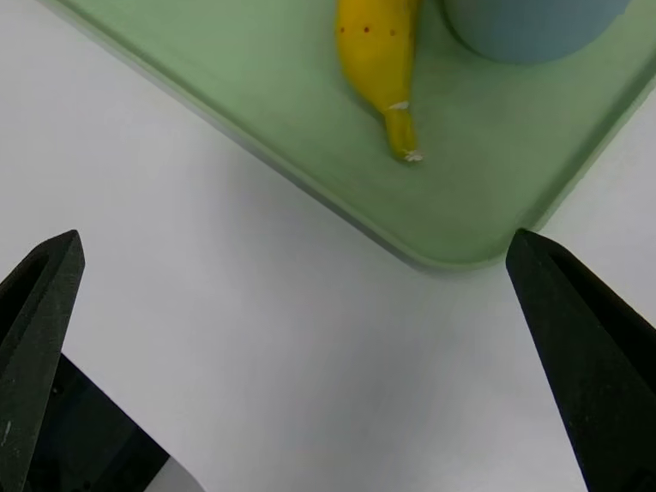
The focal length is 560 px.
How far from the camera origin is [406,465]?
0.793ft

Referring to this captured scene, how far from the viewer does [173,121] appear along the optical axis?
27.2 cm

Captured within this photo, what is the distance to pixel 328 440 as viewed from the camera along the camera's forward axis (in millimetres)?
247

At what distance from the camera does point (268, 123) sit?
262 millimetres

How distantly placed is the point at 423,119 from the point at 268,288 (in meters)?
0.101

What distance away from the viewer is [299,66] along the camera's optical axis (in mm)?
262

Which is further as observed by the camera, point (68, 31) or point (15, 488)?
point (68, 31)

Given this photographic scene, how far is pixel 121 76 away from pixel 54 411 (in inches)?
9.67

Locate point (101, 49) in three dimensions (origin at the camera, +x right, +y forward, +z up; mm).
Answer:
(-119, 281, 104)

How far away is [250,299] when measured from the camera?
258 mm

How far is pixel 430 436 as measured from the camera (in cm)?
24.1

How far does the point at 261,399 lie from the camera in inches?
9.96

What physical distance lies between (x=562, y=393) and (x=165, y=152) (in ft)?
0.719

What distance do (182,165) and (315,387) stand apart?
4.90 inches

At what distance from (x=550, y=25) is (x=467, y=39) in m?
0.041

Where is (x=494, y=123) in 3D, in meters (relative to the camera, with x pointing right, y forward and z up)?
(0.068, 0.247, 0.051)

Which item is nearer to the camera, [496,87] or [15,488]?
[15,488]

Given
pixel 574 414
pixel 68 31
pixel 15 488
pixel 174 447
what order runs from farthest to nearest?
1. pixel 68 31
2. pixel 174 447
3. pixel 574 414
4. pixel 15 488

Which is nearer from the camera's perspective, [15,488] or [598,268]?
[15,488]

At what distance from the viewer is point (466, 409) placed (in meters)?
0.241

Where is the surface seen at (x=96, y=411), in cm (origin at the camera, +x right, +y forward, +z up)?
(-16.3, 36.8, -11.7)

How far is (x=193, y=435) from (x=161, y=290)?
0.235 feet

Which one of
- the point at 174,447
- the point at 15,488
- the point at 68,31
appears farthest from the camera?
the point at 68,31
